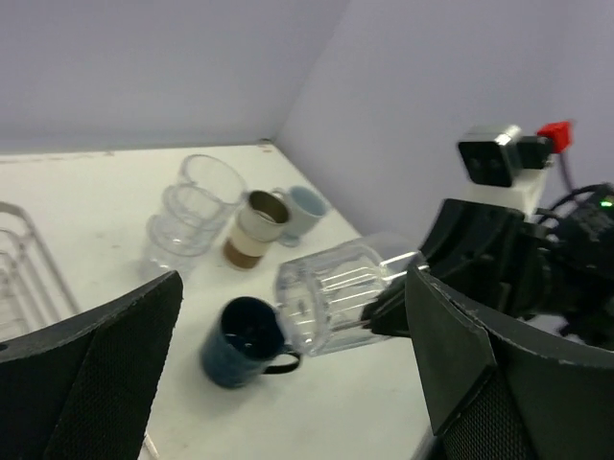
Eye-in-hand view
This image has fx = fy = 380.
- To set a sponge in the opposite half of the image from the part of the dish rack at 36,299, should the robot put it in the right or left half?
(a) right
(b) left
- (a) right
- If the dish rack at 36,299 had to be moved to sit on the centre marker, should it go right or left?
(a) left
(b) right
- (b) right
